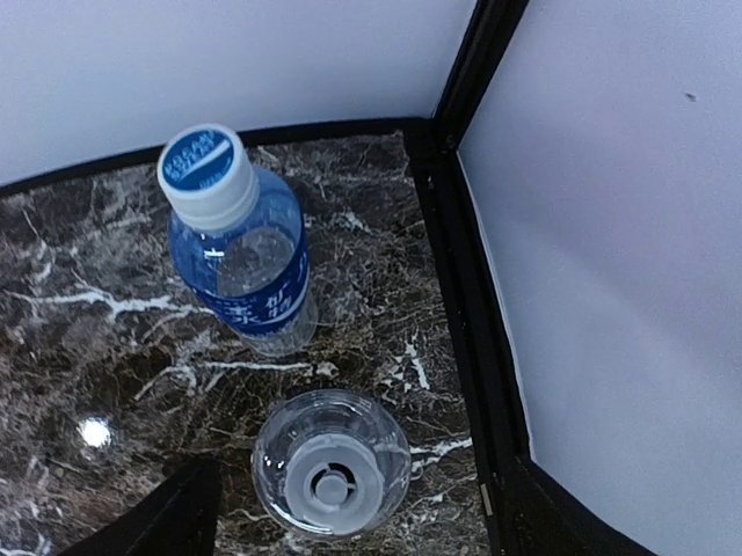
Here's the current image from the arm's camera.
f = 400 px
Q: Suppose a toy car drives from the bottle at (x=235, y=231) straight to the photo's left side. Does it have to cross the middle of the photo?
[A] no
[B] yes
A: A
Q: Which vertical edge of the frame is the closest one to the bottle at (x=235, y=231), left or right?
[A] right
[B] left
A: B
